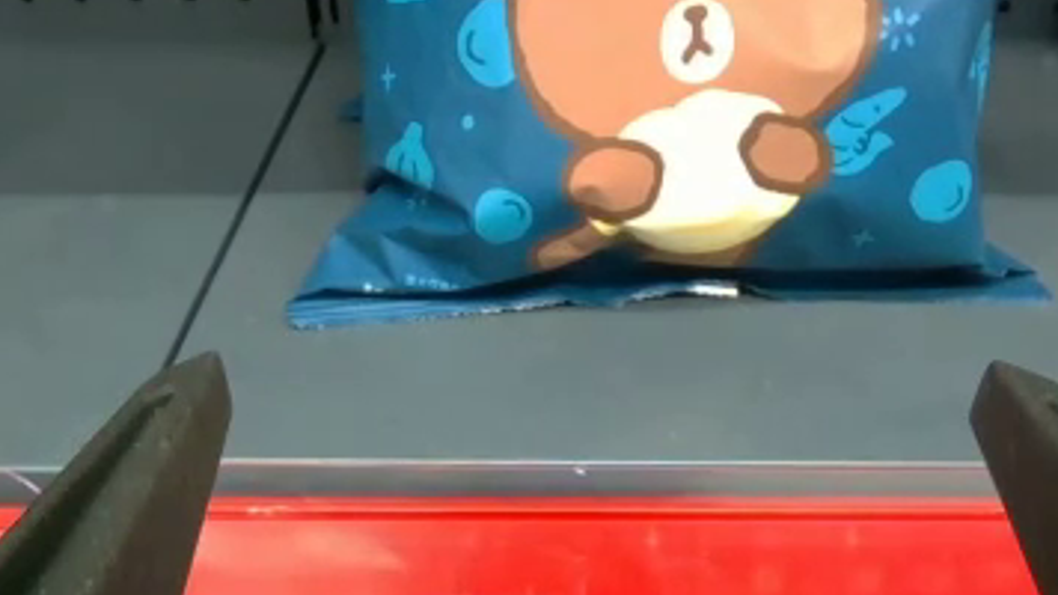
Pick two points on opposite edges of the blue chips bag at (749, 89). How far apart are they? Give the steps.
Physical span ≈ 17.2 cm
Edges: (364, 104), (985, 81)
Span in pixels = √((985 - 364)² + (104 - 81)²) = 621 px
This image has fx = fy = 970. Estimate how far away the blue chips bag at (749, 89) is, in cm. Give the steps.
Distance from the camera = focal length × physical span / span in pixels = 970 × 17.2 / 621 = 26.9 cm
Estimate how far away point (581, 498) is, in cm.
23.5
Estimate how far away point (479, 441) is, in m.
0.239
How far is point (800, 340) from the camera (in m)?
0.272
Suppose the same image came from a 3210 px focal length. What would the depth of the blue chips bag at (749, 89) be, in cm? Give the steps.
Distance from the camera = focal length × physical span / span in pixels = 3210 × 17.2 / 621 = 88.9 cm
